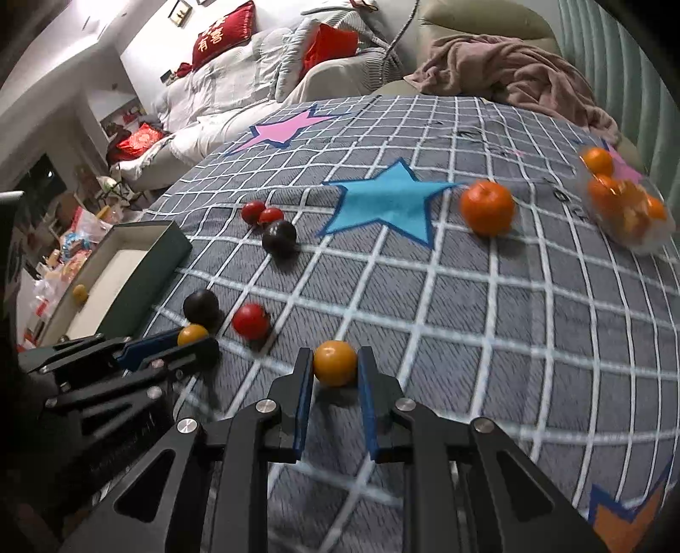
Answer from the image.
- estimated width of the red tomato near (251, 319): 2.2 cm
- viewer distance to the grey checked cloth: 10.8 cm
